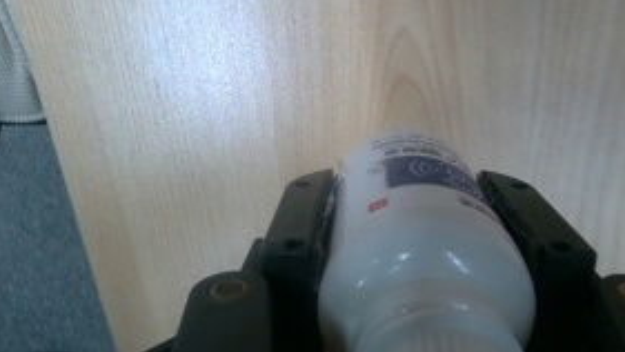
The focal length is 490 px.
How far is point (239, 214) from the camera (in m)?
0.183
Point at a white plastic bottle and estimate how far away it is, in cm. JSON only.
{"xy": [425, 292], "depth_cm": 6.5}
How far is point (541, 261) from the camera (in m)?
0.075
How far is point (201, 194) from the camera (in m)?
0.180
